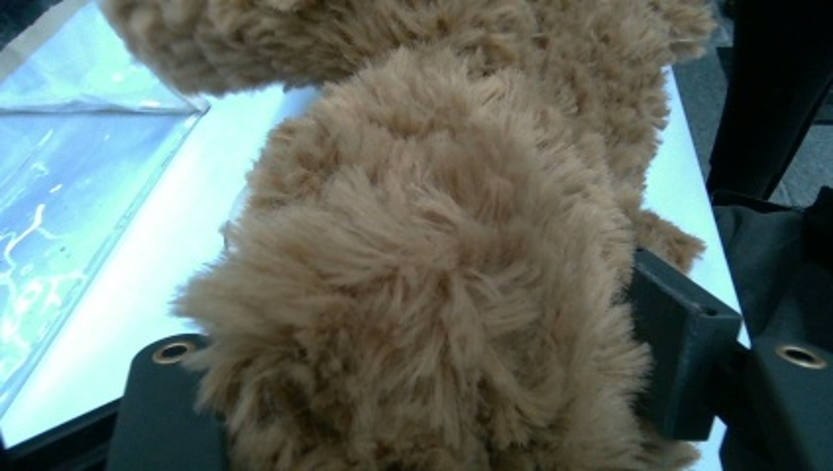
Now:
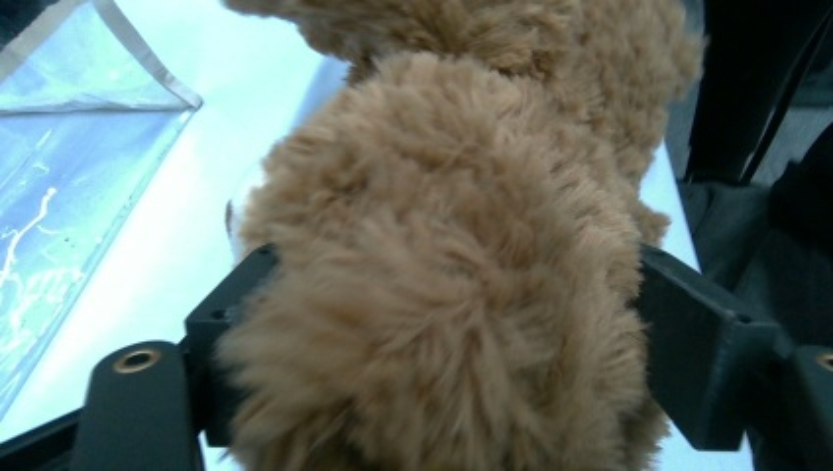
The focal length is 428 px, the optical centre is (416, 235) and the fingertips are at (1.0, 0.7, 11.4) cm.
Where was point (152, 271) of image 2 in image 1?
[151, 284]
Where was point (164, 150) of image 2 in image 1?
[168, 155]
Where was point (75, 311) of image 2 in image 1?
[73, 318]
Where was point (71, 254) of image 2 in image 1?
[68, 262]
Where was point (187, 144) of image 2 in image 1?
[192, 150]
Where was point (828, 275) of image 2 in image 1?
out of view
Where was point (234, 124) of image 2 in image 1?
[241, 131]
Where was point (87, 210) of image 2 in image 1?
[87, 216]
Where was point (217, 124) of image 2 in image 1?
[223, 130]
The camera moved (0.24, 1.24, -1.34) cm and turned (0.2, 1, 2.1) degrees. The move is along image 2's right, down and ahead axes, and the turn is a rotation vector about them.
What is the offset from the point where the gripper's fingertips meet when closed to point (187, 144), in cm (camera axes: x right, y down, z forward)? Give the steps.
Match in image 1: (192, 150)
Lens distortion: small
Without the rotation = (192, 150) rotated by (-0.2, -1, -2.1) degrees = (180, 159)
Parallax in y = 159 - 144 = 15 px
Pixels from centre = 159 - 235 = -76 px
Depth = (focal length · move down - pixels from centre · move ahead) / parallax = (428 · 1.24 - (-76) · (-1.34)) / 15 = (530.72 - 101.84) / 15 = 428.88 / 15 = 28.6 cm
Right of the camera ≈ -15.4 cm
Down from the camera ≈ -6.2 cm
From the fingertips = (right, down, depth) - fingertips = (-15.4, -6.2, 28.6) - (1.0, 0.7, 11.4) = (-16.4, -6.9, 17.2) cm
Would the fingertips close on that exact spot? no
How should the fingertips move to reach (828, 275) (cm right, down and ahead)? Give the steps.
Match in image 1: out of view, so can't triangulate
Estimated depth ≈ 22.9 cm
Right of the camera ≈ 22.2 cm
Down from the camera ≈ 2.2 cm
From the fingertips = (right, down, depth) - fingertips = (22.2, 2.2, 22.9) - (1.0, 0.7, 11.4) = (21.2, 1.5, 11.5) cm
Would the fingertips close on that exact spot? no
